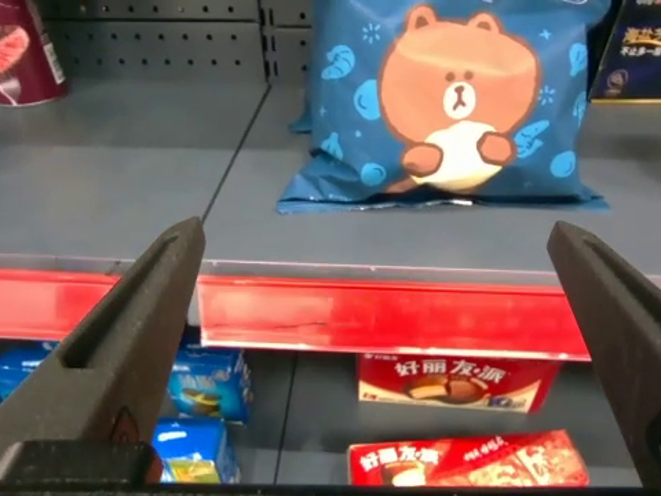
Operator: How far is point (59, 109) beyond point (358, 329) as seen from the camera? (in centimeters)
Robot: 17.3 cm
Operator: closest to cam between point (533, 214) and point (573, 349)?
Robot: Point (573, 349)
Operator: Distance between point (438, 248) and point (647, 185) please
(in centimeters)
Robot: 18.2 cm
Operator: Tell me how far into the scene point (438, 248) sits, measured from the camera. (in centimeters)
Robot: 26.4 cm
Operator: Looking at this photo, what's the depth of point (10, 225)? (in centimeters)
Robot: 29.0 cm
Operator: Check: point (647, 185) nearer than 16 cm to camera?
Robot: No
